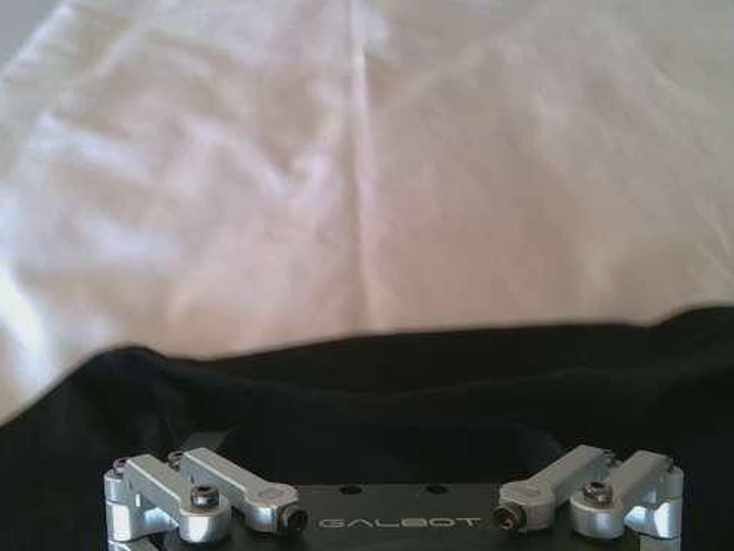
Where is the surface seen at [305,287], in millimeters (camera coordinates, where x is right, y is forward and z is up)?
(-28, 264, -5)

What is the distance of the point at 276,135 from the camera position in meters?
0.357

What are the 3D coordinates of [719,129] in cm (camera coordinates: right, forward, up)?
(22.1, 37.7, 9.2)

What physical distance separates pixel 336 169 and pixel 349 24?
21.5cm

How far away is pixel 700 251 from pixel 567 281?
0.250 ft

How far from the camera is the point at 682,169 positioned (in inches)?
13.47

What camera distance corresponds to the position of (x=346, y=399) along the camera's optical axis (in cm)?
21.6

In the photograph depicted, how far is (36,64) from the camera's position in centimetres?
45.7

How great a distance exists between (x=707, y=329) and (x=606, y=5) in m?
0.393

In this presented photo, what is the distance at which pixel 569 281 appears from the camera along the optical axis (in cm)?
27.0

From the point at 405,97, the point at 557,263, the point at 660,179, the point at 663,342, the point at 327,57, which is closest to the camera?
the point at 663,342

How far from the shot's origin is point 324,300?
0.257m

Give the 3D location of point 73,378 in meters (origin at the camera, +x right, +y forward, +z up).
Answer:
(-0.116, 0.228, -0.041)

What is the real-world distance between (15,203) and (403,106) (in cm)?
23.3

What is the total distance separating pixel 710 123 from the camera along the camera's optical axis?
381mm

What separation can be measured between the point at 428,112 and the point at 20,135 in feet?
0.851

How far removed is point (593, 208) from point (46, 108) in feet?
1.166

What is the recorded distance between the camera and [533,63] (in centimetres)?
44.2

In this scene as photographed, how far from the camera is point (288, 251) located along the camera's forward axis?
28.0 cm

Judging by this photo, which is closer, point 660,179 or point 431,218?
point 431,218

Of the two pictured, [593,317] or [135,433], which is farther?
[593,317]

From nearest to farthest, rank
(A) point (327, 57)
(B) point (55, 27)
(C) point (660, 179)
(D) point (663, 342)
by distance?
(D) point (663, 342) < (C) point (660, 179) < (A) point (327, 57) < (B) point (55, 27)

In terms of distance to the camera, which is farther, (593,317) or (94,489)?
(593,317)
